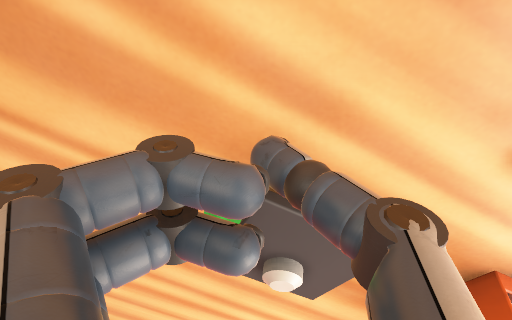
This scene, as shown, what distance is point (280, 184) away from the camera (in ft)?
0.357

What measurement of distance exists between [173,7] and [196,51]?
1.9 cm

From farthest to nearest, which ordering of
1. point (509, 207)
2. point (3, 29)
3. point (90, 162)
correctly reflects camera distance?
point (509, 207) > point (3, 29) > point (90, 162)

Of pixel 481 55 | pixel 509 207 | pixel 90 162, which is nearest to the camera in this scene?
pixel 90 162

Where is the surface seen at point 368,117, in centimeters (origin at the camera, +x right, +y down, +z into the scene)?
(5.3, -2.0, 14.8)

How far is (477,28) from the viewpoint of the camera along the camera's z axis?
0.378 ft

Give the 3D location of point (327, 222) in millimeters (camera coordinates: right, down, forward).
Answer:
(21, 18, 91)

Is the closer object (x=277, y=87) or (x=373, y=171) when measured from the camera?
(x=277, y=87)

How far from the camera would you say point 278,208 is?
0.189 metres

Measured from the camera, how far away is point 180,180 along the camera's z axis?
0.269 feet

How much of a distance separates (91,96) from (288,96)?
0.101m

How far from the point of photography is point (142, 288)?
13.11 inches

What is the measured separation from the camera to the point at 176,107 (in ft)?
0.523

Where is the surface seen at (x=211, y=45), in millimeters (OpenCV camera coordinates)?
(-19, -49, 134)

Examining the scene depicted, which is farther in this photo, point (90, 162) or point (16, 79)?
point (16, 79)

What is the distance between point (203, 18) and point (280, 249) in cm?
15.8

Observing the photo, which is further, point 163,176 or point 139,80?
point 139,80

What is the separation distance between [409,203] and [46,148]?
20.5 cm

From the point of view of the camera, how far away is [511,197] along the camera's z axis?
0.171 metres

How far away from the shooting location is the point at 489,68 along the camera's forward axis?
125 millimetres

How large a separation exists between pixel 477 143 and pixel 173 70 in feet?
0.484

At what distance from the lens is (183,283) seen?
31.0cm
